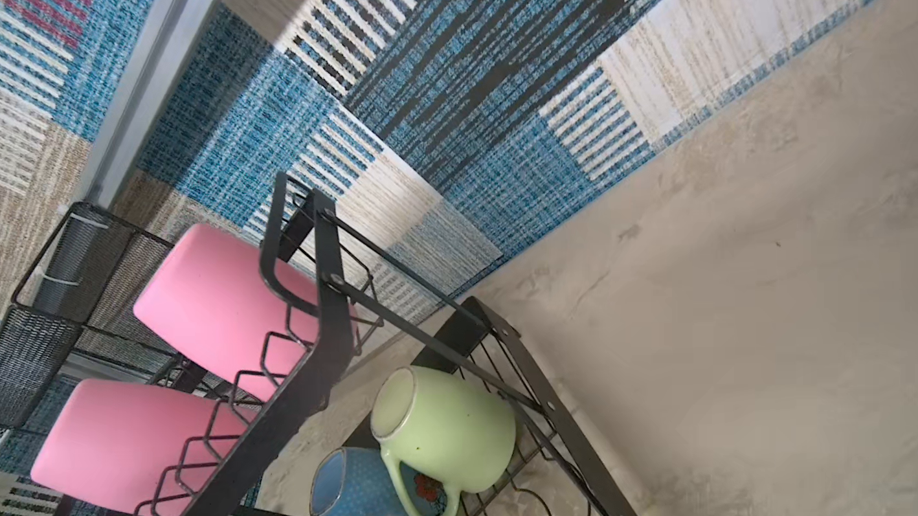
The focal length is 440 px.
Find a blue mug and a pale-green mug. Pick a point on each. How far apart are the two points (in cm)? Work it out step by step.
Blue mug: at (353, 502), depth ~ 34.6 cm
Pale-green mug: at (440, 423), depth ~ 33.6 cm
Difference in the image plane ~ 9.2 cm
Depth difference = 34.6 - 33.6 = 1.0 cm
Straight-line distance = sqrt(difference in the image plane**2 + depth difference**2) = sqrt(9.2**2 + 1.0**2) = 9.3 cm
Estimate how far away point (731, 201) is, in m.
0.368
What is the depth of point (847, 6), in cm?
37.8
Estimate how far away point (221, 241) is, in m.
0.244
